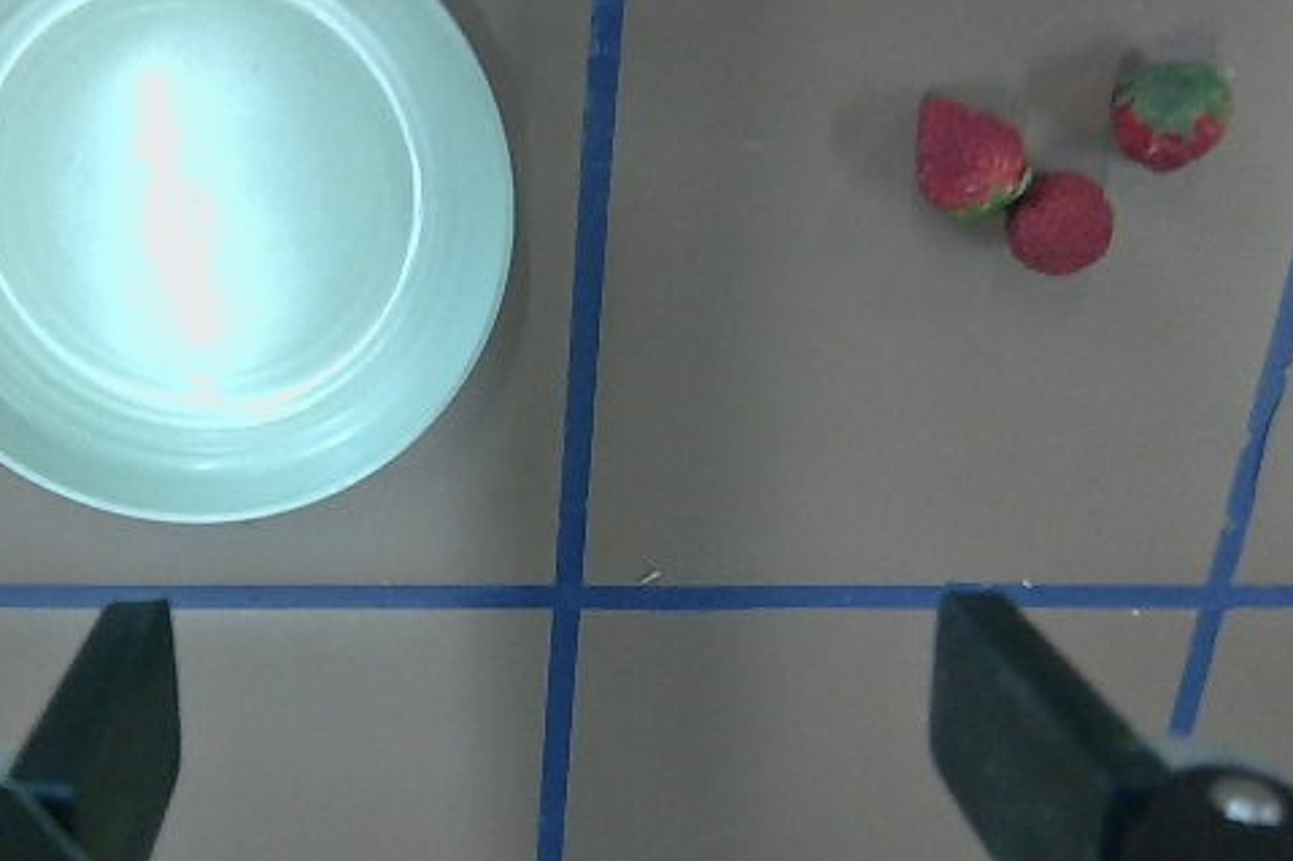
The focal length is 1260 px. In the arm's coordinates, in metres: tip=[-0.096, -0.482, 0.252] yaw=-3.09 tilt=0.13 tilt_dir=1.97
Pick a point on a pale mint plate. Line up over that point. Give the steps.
Pale mint plate: pixel (179, 171)
Where the gripper would land: (481, 192)
Gap right in the image ≈ -0.093 m
Gap up in the image ≈ 0.007 m
Image right, in the arm's axes = (cos(yaw), sin(yaw)) = (cos(-3.09), sin(-3.09)) = (-0.999, -0.052)
Image up, in the arm's axes = (-sin(yaw), cos(yaw)) = (0.052, -0.999)
Move = gap right × image right + gap up × image up = -0.093 × (-0.999, -0.052) + 0.007 × (0.052, -0.999) = (0.093, -0.002) m
Target = tip + move = (-0.096, -0.482) + (0.093, -0.002) = (-0.003, -0.484) m
Distance to move = √(0.093² + (-0.002)²) = 0.093 m
Lined up already (within 0.02 m)? 0.093 ≥ 0.02, so no
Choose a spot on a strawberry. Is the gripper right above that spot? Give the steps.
Strawberry: pixel (1170, 103)
Where the gripper would land: (481, 192)
Gap right in the image ≈ 0.204 m
Gap up in the image ≈ 0.022 m
Image right, in the arm's axes = (cos(yaw), sin(yaw)) = (cos(-3.09), sin(-3.09)) = (-0.999, -0.052)
Image up, in the arm's axes = (-sin(yaw), cos(yaw)) = (0.052, -0.999)
Move = gap right × image right + gap up × image up = 0.204 × (-0.999, -0.052) + 0.022 × (0.052, -0.999) = (-0.203, -0.033) m
Target = tip + move = (-0.096, -0.482) + (-0.203, -0.033) = (-0.299, -0.515) m
Distance to move = √((-0.203)² + (-0.033)²) = 0.206 m
Lined up (within 0.02 m)? 0.206 ≥ 0.02, so no
